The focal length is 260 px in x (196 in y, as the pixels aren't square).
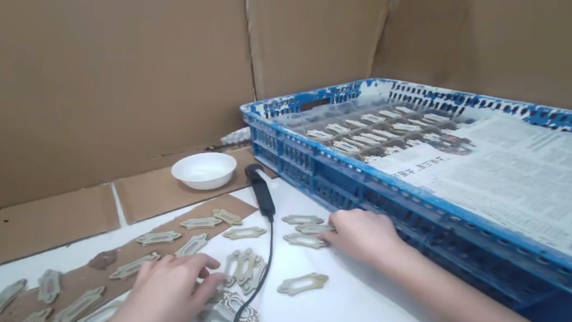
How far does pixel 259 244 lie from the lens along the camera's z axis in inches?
13.59

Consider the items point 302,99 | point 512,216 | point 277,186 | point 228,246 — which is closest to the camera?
point 512,216

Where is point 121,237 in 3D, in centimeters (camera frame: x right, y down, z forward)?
(-24.7, 15.2, 35.7)

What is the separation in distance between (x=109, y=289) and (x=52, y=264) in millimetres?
110

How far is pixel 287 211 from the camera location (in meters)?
0.414

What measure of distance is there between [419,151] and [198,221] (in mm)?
372

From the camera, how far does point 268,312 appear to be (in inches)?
10.14

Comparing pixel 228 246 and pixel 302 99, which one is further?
pixel 302 99

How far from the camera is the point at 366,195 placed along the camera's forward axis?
0.340m

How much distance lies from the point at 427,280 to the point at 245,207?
0.912 ft

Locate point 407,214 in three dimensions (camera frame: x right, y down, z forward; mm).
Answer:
(144, 87, 312)

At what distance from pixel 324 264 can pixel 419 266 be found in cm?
11.5

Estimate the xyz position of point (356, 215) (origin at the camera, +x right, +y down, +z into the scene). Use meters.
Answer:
(0.080, 0.084, 0.296)

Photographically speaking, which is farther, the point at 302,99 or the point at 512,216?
the point at 302,99

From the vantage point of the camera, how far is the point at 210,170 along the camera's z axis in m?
0.460

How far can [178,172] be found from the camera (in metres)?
0.452

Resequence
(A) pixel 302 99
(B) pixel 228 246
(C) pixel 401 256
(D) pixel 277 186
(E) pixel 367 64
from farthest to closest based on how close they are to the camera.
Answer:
(E) pixel 367 64 → (A) pixel 302 99 → (D) pixel 277 186 → (B) pixel 228 246 → (C) pixel 401 256

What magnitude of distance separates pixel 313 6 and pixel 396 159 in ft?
1.393

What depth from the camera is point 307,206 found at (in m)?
0.428

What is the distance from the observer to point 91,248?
1.107 feet

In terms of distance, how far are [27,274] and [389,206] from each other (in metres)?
0.484

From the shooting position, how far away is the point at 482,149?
427 millimetres
